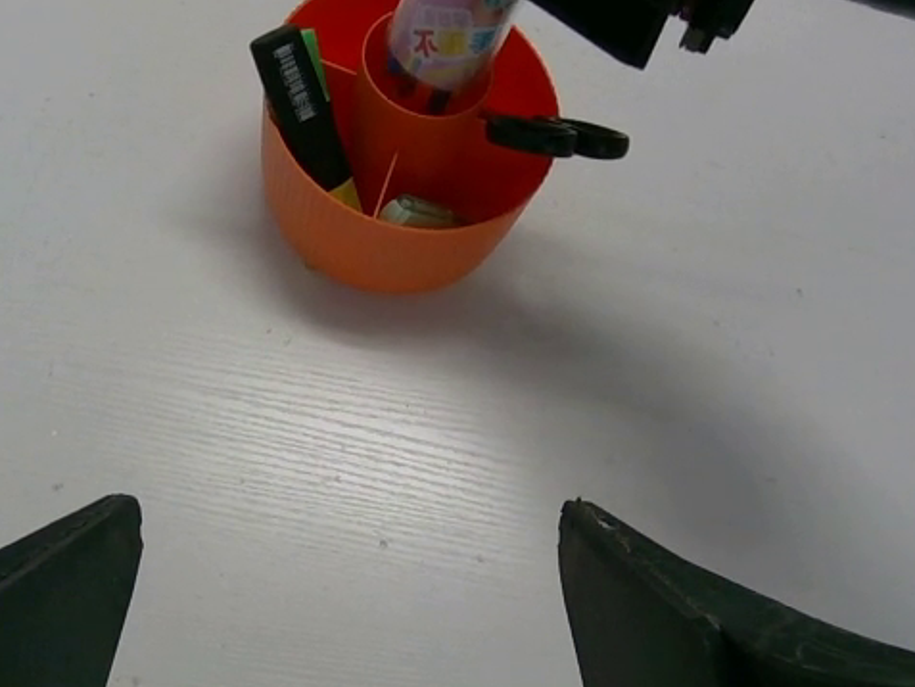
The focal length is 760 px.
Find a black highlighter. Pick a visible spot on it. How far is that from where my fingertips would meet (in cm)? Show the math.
Where the fingertips would meet: pixel (345, 514), depth ≈ 14.9 cm
Black highlighter: pixel (300, 91), depth ≈ 33.6 cm
Forward = object depth - fingertip depth = 33.6 - 14.9 = 18.7 cm
Right of the fingertips ≈ -2.7 cm
Down from the fingertips ≈ -16.8 cm
Straight-line distance = sqrt(forward^2 + right^2 + down^2) = sqrt(18.7^2 + (-2.7)^2 + (-16.8)^2) = 25.3 cm
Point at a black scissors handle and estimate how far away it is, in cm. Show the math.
Pixel: (561, 137)
Edge pixels: (485, 134), (629, 142)
Span in pixels = sqrt((629 - 485)^2 + (142 - 134)^2) = 144 px
Physical span ≈ 6.5 cm
Distance = focal length * physical span / span in pixels = 760 * 6.5 / 144 = 34.3 cm
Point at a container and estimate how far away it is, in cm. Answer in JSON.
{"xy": [398, 231], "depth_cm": 34.3}
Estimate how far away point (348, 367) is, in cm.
42.6
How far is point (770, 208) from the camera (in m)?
0.51
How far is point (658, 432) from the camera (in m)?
0.45
